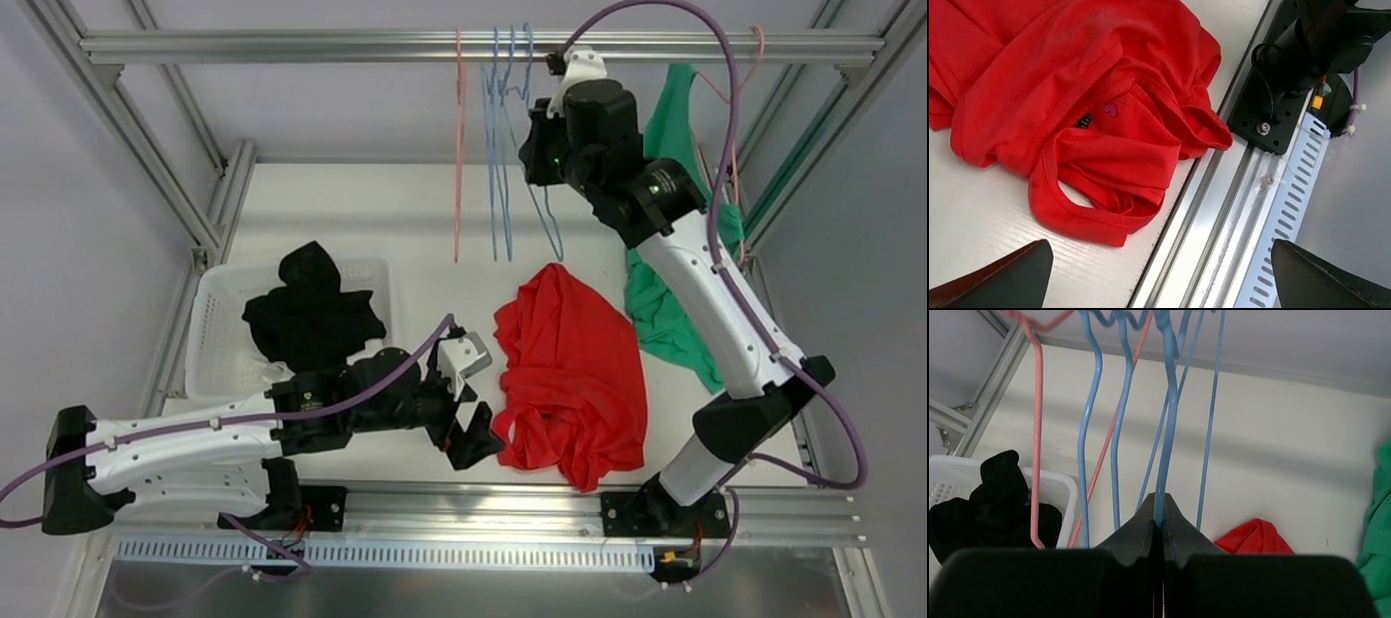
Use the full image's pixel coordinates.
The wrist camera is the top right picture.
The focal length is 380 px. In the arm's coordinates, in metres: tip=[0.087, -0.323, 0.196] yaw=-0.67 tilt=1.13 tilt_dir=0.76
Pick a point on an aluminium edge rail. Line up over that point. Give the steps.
Aluminium edge rail: at (1230, 257)
Where the gripper would land: (1100, 272)
Gap right in the image ≈ 0.124 m
Gap up in the image ≈ 0.016 m
Image right, in the arm's axes = (cos(yaw), sin(yaw)) = (cos(-0.67), sin(-0.67)) = (0.784, -0.621)
Image up, in the arm's axes = (-sin(yaw), cos(yaw)) = (0.621, 0.784)
Move = gap right × image right + gap up × image up = 0.124 × (0.784, -0.621) + 0.016 × (0.621, 0.784) = (0.107, -0.064) m
Goal = tip + move = (0.087, -0.323) + (0.107, -0.064) = (0.194, -0.387) m
Length of the move = √(0.107² + (-0.064)²) = 0.125 m
Lined up before moving (within 0.02 m)? 0.125 ≥ 0.02, so no
